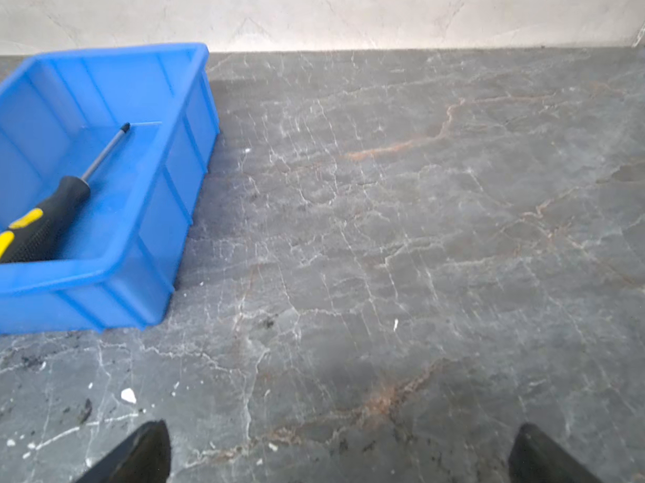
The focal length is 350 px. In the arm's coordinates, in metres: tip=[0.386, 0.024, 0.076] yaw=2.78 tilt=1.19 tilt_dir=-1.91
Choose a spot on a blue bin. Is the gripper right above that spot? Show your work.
Blue bin: at (40, 127)
Where the gripper would land: (345, 482)
Error right in the picture ≈ -0.220 m
Error up in the picture ≈ 0.202 m
Picture right, in the arm's axes = (cos(yaw), sin(yaw)) = (cos(2.78), sin(2.78)) = (-0.935, 0.354)
Picture up, in the arm's axes = (-sin(yaw), cos(yaw)) = (-0.354, -0.935)
Move = error right × picture right + error up × picture up = -0.220 × (-0.935, 0.354) + 0.202 × (-0.354, -0.935) = (0.134, -0.267) m
Target = tip + move = (0.386, 0.024) + (0.134, -0.267) = (0.520, -0.243) m
Distance to move = √(0.134² + (-0.267)²) = 0.299 m
Lined up (within 0.02 m)? 0.299 ≥ 0.02, so no
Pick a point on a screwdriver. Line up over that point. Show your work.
Screwdriver: at (30, 239)
Where the gripper would land: (345, 482)
Error right in the picture ≈ -0.176 m
Error up in the picture ≈ 0.106 m
Picture right, in the arm's axes = (cos(yaw), sin(yaw)) = (cos(2.78), sin(2.78)) = (-0.935, 0.354)
Picture up, in the arm's axes = (-sin(yaw), cos(yaw)) = (-0.354, -0.935)
Move = error right × picture right + error up × picture up = -0.176 × (-0.935, 0.354) + 0.106 × (-0.354, -0.935) = (0.127, -0.161) m
Target = tip + move = (0.386, 0.024) + (0.127, -0.161) = (0.513, -0.137) m
Distance to move = √(0.127² + (-0.161)²) = 0.205 m
Already lined up (within 0.02 m)? 0.205 ≥ 0.02, so no
